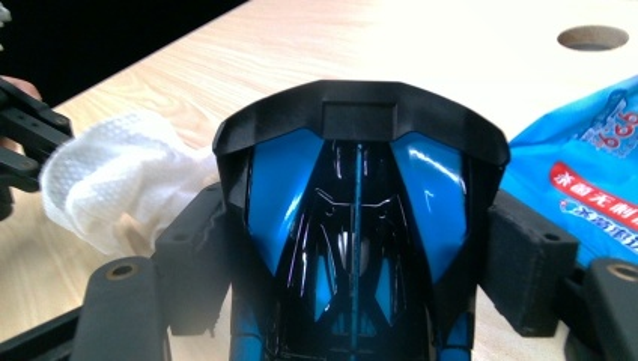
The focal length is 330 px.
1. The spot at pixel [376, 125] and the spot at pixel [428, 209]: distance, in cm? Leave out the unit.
2.2
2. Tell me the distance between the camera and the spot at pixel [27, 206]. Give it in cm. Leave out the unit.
31.5
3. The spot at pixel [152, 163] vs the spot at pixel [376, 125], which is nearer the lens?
spot at pixel [376, 125]
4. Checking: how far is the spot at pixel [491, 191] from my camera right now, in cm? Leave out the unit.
7.5
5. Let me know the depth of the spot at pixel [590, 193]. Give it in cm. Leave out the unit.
14.4
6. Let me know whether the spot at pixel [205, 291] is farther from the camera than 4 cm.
yes
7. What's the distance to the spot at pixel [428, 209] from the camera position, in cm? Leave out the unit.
7.3
